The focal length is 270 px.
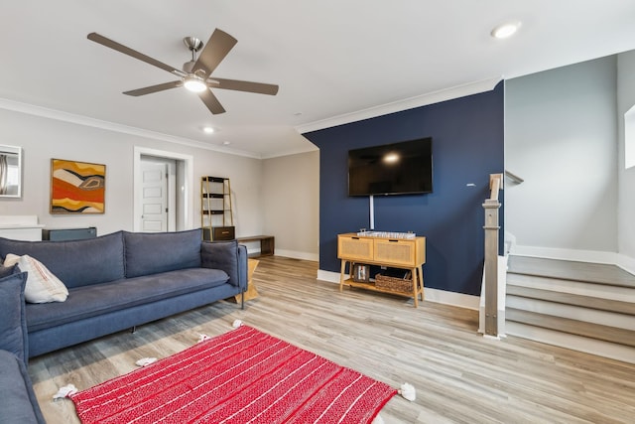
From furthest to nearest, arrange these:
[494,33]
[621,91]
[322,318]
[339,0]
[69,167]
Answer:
[69,167] > [621,91] > [322,318] > [494,33] > [339,0]

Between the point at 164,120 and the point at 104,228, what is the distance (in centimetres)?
200

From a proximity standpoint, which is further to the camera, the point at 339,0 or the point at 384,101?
the point at 384,101

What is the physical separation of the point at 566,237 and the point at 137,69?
565 centimetres

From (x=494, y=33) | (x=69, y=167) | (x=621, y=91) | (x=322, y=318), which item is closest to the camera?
(x=494, y=33)

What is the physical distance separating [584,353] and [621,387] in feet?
1.45

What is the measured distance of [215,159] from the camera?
604 centimetres

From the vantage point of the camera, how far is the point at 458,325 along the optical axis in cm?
266

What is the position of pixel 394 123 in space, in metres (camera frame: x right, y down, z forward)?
(1.05, -1.21, 3.73)

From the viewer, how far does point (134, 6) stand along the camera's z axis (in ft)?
6.21

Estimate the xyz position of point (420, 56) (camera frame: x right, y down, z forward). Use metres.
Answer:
(0.95, -1.44, 2.53)

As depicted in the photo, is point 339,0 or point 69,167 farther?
point 69,167

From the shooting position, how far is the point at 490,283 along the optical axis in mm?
2436

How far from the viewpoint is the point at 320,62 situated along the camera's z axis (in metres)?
2.63

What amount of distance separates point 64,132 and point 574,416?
613cm

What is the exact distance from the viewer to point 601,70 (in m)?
3.55

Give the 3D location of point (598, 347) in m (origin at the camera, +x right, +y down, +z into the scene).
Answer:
(2.18, 1.05, 2.11)

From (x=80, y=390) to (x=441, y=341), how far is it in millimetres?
2593

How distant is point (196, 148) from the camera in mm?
5676

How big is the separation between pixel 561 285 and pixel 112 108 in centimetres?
582

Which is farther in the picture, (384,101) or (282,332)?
(384,101)

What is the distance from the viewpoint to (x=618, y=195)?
135 inches

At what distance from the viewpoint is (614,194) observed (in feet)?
11.4
